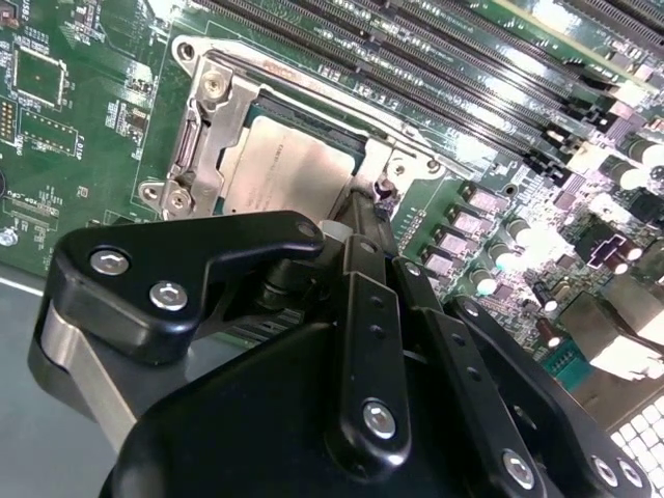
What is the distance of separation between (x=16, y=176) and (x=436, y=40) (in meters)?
0.165

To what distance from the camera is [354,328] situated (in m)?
0.081

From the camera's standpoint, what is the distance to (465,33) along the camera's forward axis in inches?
5.05

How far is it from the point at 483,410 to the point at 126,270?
0.069m

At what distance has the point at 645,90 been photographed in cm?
11.4

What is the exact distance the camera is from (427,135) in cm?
14.6

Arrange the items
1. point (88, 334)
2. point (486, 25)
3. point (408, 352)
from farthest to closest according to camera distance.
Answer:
point (486, 25) > point (408, 352) > point (88, 334)

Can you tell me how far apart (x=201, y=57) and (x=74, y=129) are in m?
0.058

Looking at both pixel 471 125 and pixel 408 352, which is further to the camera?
pixel 471 125

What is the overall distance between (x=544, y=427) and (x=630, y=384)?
112 mm

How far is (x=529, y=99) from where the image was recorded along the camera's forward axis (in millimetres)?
138

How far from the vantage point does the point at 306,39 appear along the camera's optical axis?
0.130 meters

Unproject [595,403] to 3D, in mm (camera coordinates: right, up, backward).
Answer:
(118, -70, -182)

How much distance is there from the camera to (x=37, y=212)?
0.168m

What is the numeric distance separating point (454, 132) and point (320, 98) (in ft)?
0.161

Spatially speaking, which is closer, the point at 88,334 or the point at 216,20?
the point at 88,334

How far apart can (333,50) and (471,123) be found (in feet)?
0.176

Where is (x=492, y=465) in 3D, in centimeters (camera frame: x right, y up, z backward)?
(2.6, -3.5, -6.4)

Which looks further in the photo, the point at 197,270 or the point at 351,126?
the point at 351,126

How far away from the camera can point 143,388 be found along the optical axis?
67 mm

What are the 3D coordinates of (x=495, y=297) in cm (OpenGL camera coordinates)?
(7.3, -2.3, -18.2)

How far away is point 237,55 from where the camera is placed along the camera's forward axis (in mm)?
133

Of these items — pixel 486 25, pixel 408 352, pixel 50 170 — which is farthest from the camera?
pixel 50 170
